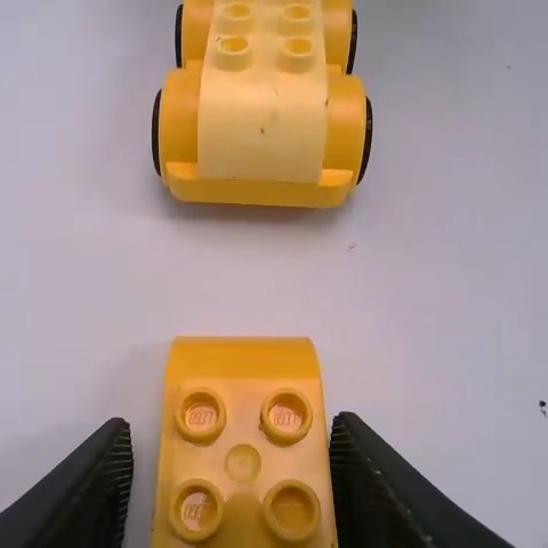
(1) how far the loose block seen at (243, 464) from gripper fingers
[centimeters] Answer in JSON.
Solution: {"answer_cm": 1.5}
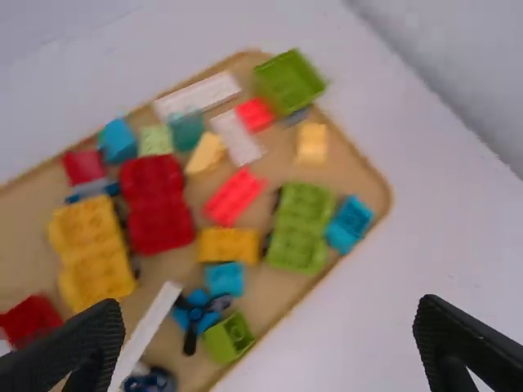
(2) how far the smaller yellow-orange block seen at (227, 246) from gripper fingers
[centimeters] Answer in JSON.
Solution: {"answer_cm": 21.9}
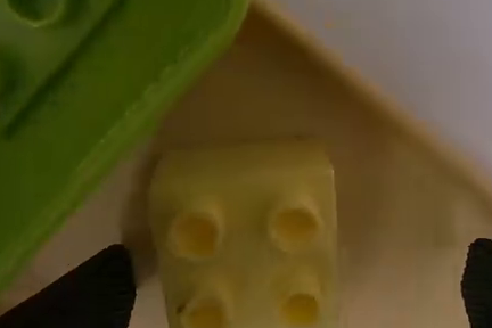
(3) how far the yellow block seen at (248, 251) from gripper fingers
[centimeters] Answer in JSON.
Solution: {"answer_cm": 1.9}
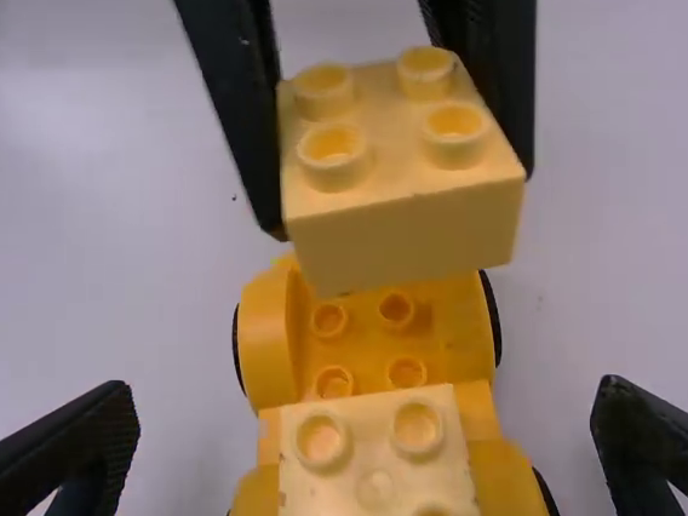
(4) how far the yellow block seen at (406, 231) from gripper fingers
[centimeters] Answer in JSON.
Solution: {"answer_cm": 4.6}
